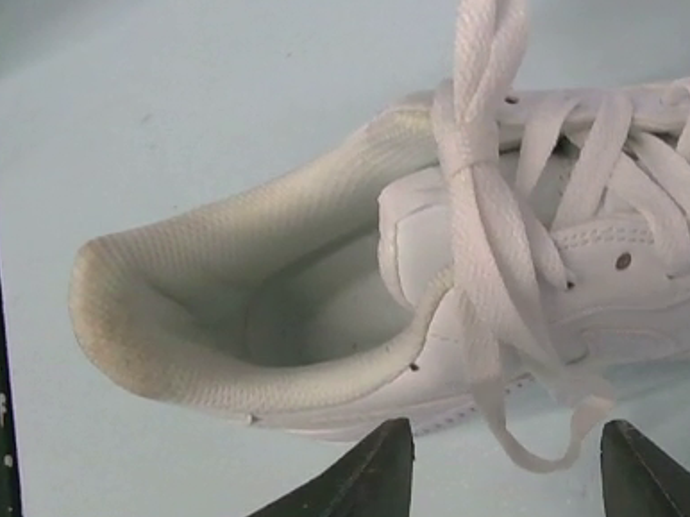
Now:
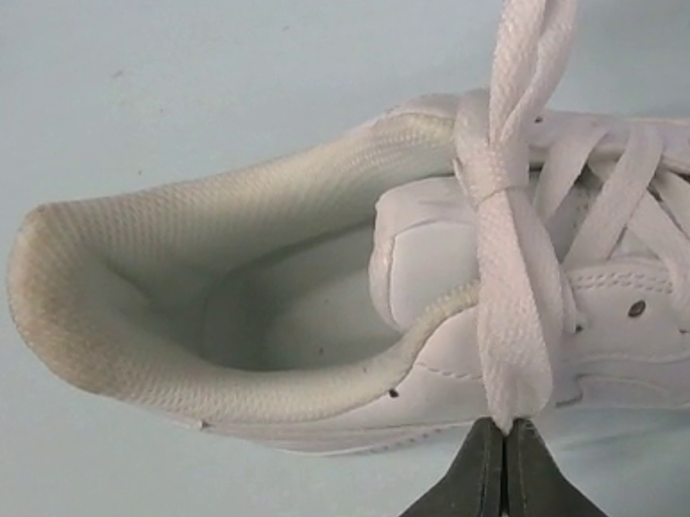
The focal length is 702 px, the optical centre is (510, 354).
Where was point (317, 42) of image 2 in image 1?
[319, 61]
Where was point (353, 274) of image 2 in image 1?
[374, 269]
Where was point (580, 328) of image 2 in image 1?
[571, 284]
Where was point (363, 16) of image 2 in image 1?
[359, 31]
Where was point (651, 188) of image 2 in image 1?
[627, 149]
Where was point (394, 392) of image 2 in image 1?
[414, 366]
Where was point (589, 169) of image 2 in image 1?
[566, 139]
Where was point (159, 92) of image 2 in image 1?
[183, 129]
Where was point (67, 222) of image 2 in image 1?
[113, 252]
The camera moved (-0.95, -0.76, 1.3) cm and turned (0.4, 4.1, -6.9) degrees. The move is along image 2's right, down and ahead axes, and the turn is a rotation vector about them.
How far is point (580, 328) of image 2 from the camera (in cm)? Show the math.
Match in image 1: (571, 284)
Lens distortion: small
With the camera's turn undone = (571, 284) rotated by (-0.4, -4.1, 6.9) degrees = (528, 294)
Disparity in x = 528 − 580 = -52 px
Pixels from centre = 528 − 510 = 18 px
Depth = (focal length × move right − pixels from centre × move ahead) / disparity = (702 × (-0.95) − 18 × 1.3) / (-52) = (-666.9 − 23.4) / (-52) = -690.3 / (-52) = 13.3 cm
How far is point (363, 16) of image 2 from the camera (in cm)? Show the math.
Match in image 1: (359, 31)
Lens distortion: small
With the camera's turn undone = (359, 31) rotated by (-0.4, -4.1, 6.9) degrees = (347, 13)
Disparity in x = 347 − 363 = -16 px
Pixels from centre = 347 − 510 = -163 px
Depth = (focal length × move right − pixels from centre × move ahead) / disparity = (702 × (-0.95) − (-163) × 1.3) / (-16) = (-666.9 − (-211.9)) / (-16) = -455 / (-16) = 28.4 cm
